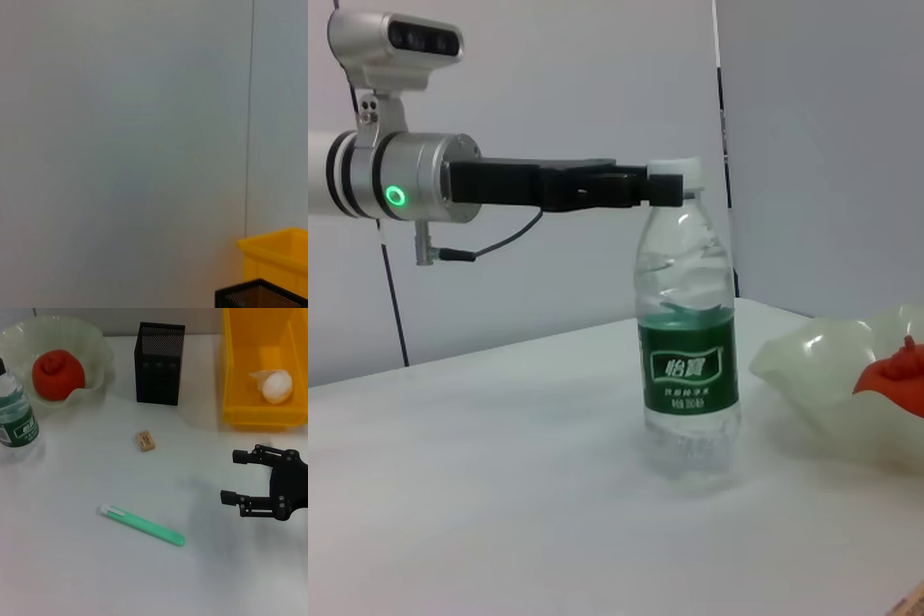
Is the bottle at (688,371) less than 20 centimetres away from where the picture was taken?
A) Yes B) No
B) No
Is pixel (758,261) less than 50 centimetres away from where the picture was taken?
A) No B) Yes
A) No
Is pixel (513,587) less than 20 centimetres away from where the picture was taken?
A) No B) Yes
A) No
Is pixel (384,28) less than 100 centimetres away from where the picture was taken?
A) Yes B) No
A) Yes
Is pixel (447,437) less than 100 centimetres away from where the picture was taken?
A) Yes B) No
A) Yes
